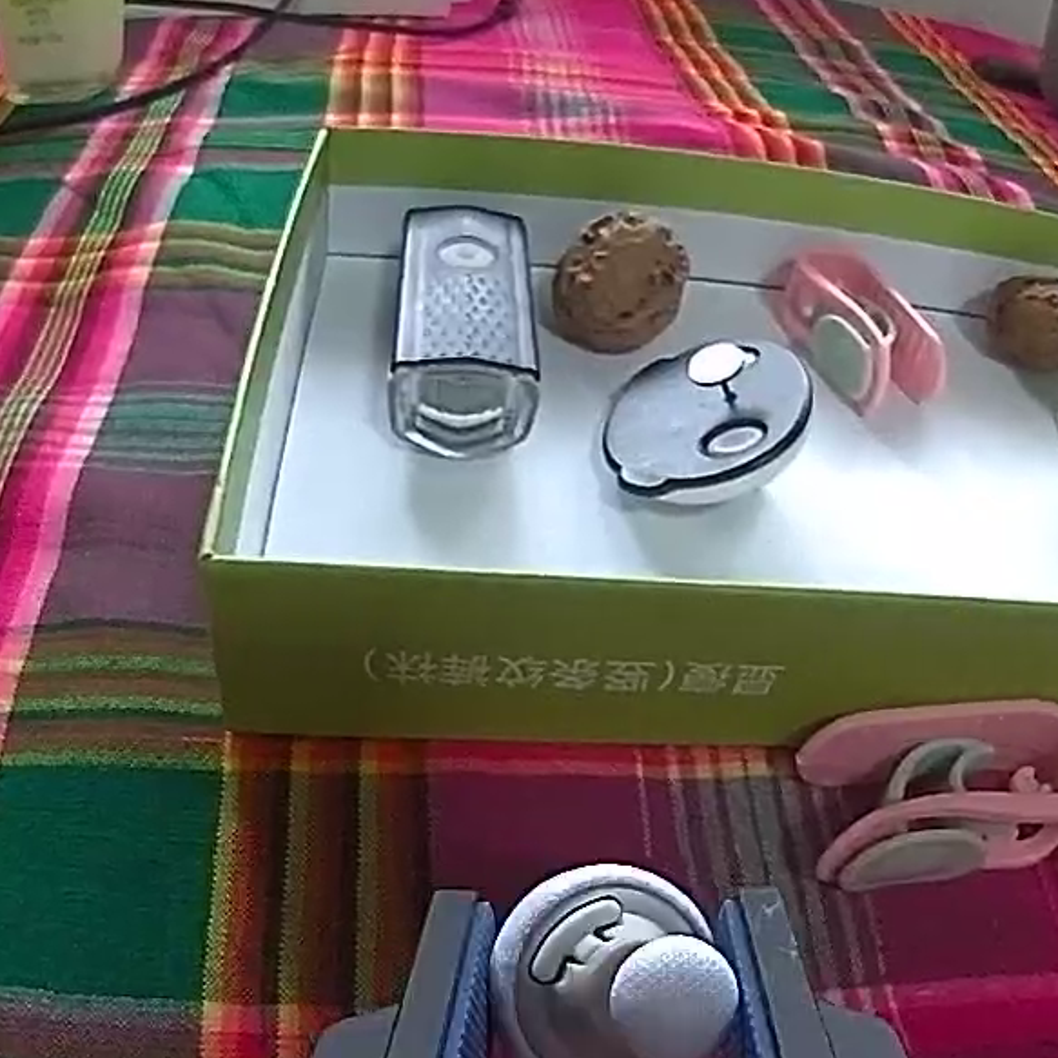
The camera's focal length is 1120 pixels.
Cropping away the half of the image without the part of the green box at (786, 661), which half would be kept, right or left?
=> right
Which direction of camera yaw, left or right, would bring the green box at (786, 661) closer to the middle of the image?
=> right
